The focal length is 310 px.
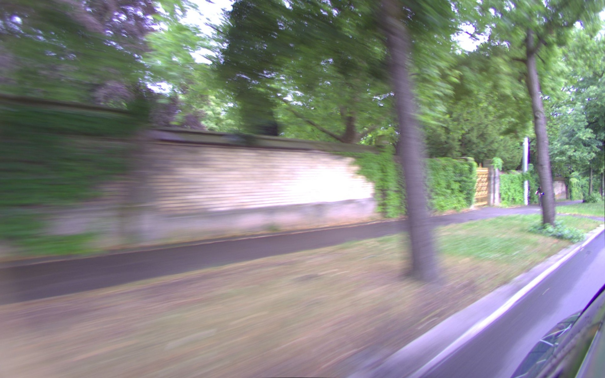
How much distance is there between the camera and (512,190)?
22.9 metres

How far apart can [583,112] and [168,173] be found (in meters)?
27.5

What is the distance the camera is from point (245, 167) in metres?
8.21

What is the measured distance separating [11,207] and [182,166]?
2967mm

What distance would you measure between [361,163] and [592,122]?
77.6 feet

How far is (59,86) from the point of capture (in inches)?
220

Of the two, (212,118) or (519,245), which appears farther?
(212,118)

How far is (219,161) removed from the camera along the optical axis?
7.71m

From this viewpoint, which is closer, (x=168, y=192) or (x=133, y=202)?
(x=133, y=202)

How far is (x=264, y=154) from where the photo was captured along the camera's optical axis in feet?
28.2

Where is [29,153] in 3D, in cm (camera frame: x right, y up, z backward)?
(-460, 52, -534)

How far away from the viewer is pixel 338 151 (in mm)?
10437

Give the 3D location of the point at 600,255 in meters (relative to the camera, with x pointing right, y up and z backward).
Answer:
(6.73, -1.52, -6.98)

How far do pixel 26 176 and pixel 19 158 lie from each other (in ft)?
0.99

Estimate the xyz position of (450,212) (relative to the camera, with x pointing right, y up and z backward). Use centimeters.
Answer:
(742, -126, -1530)

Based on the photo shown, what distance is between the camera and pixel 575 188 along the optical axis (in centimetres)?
3800

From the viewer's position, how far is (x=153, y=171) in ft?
21.8

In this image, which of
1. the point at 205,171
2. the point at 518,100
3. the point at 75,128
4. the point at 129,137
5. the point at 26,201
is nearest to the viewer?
the point at 26,201

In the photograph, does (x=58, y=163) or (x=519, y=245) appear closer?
(x=58, y=163)

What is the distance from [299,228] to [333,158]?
2776 mm

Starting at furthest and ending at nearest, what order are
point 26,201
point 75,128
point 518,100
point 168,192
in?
point 518,100, point 168,192, point 75,128, point 26,201

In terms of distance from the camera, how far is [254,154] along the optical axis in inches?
329

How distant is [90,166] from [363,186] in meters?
8.41
